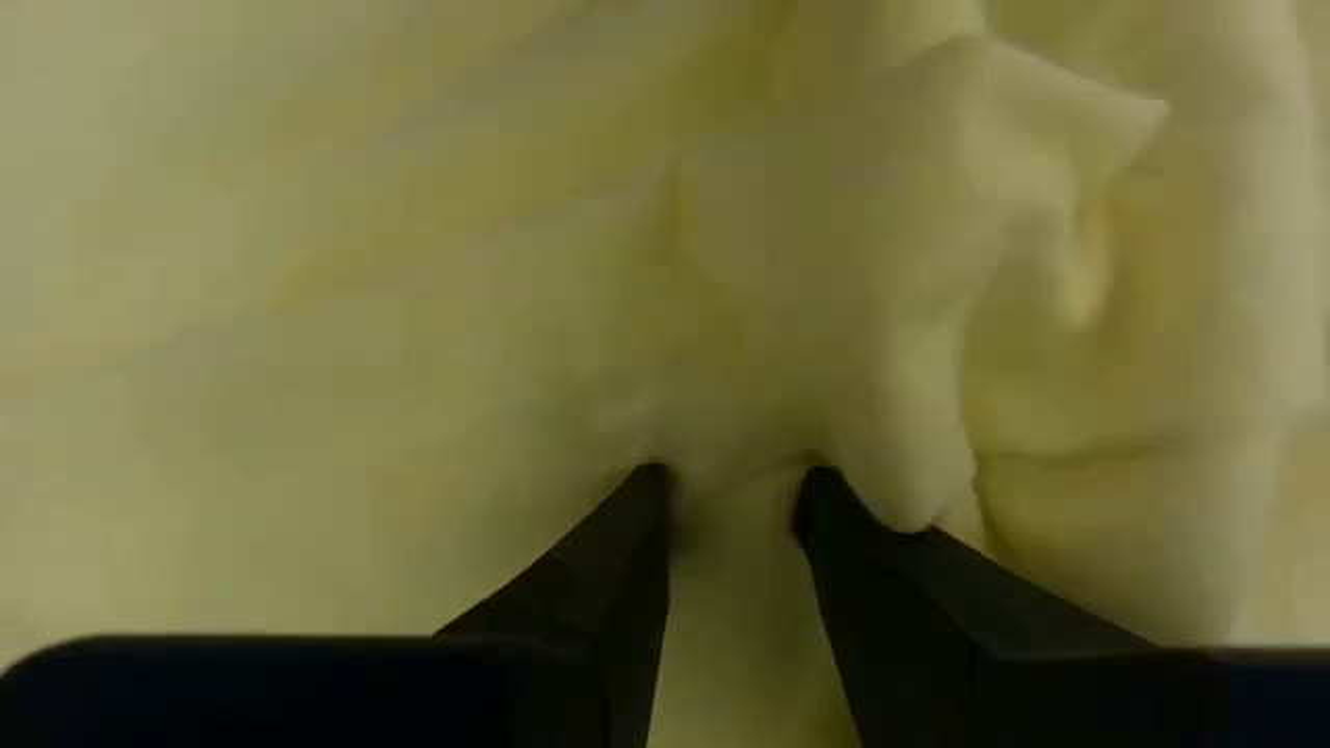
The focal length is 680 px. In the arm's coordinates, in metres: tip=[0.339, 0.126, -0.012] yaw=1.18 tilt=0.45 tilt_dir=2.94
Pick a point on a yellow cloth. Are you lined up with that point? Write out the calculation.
Yellow cloth: pixel (732, 449)
Where the gripper would land: (732, 491)
Error right in the picture ~ 0.000 m
Error up in the picture ~ 0.008 m
Picture right, in the arm's axes = (cos(yaw), sin(yaw)) = (cos(1.18), sin(1.18)) = (0.381, 0.925)
Picture up, in the arm's axes = (-sin(yaw), cos(yaw)) = (-0.925, 0.381)
Move = error right * picture right + error up * picture up = 0.000 * (0.381, 0.925) + 0.008 * (-0.925, 0.381) = (-0.007, 0.003) m
New position = tip + move = (0.339, 0.126) + (-0.007, 0.003) = (0.332, 0.129) m
Distance to move = sqrt((-0.007)**2 + 0.003**2) = 0.008 m
Lined up (within 0.02 m)? 0.008 < 0.02, so yes
